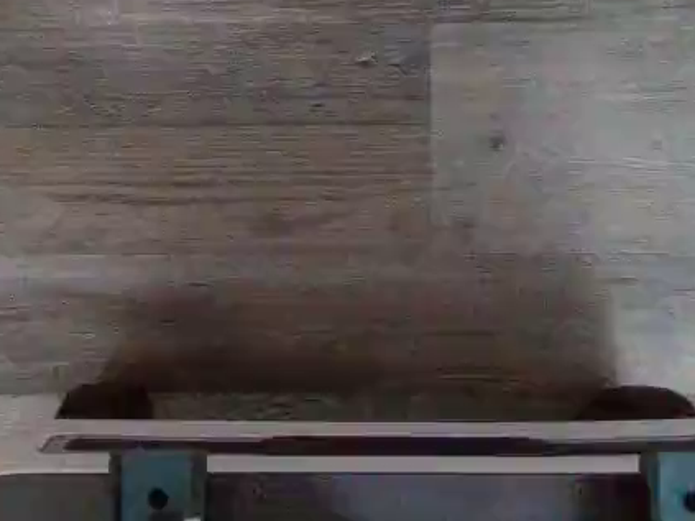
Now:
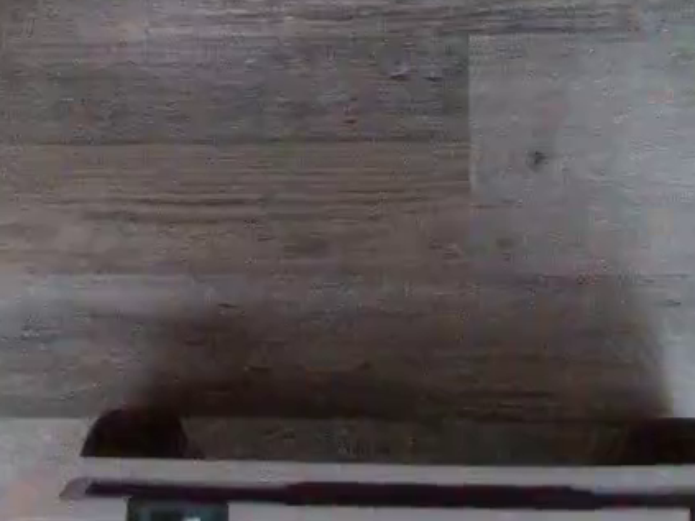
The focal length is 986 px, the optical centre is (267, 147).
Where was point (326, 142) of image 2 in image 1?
[293, 126]
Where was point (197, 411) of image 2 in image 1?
[167, 389]
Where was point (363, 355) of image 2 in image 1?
[329, 333]
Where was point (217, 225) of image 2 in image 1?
[187, 207]
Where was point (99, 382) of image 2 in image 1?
[69, 361]
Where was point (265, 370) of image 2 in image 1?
[233, 348]
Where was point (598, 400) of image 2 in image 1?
[553, 374]
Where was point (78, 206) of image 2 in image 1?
[49, 188]
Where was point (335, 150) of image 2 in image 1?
[303, 134]
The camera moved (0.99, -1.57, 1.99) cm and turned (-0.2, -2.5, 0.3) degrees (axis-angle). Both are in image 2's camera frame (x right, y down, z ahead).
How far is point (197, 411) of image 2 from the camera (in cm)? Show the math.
Same point in image 1: (167, 389)
Lens distortion: small
Without the rotation = (167, 389) rotated by (0.2, 2.5, -0.3) degrees = (212, 385)
Parallax in y = 385 - 411 = -26 px
Pixels from centre = 385 - 147 = 238 px
Depth = (focal length * move down - pixels from centre * move ahead) / parallax = (986 * (-1.57) - 238 * 1.99) / (-26) = (-1548.02 - 473.62) / (-26) = -2021.64 / (-26) = 77.8 cm
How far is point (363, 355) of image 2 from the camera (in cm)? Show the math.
Same point in image 1: (329, 333)
Lens distortion: small
Without the rotation = (329, 333) rotated by (0.2, 2.5, -0.3) degrees = (373, 330)
Parallax in y = 330 - 355 = -25 px
Pixels from centre = 330 - 147 = 183 px
Depth = (focal length * move down - pixels from centre * move ahead) / parallax = (986 * (-1.57) - 183 * 1.99) / (-25) = (-1548.02 - 364.17) / (-25) = -1912.19 / (-25) = 76.5 cm
